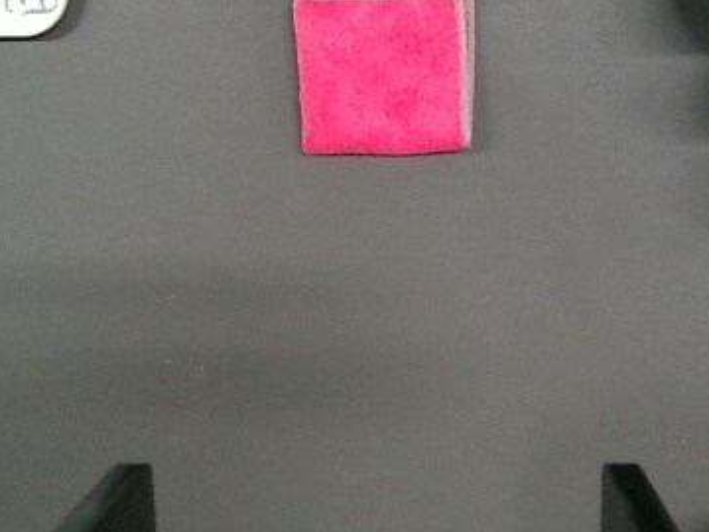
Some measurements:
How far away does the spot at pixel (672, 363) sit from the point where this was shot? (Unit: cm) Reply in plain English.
From the lens, the spot at pixel (672, 363) is about 56.9 cm away.
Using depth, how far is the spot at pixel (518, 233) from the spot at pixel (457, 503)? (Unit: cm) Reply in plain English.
A string stretched from the spot at pixel (518, 233) to the spot at pixel (457, 503) would measure 22.4 cm.
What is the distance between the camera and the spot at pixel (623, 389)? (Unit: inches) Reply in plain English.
From the lens, the spot at pixel (623, 389) is about 22.7 in away.
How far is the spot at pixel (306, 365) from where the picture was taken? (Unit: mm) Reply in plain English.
The camera sees the spot at pixel (306, 365) at a depth of 600 mm.
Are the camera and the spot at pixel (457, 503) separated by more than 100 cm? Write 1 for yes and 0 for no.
0
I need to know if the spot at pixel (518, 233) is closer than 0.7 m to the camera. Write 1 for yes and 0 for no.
1
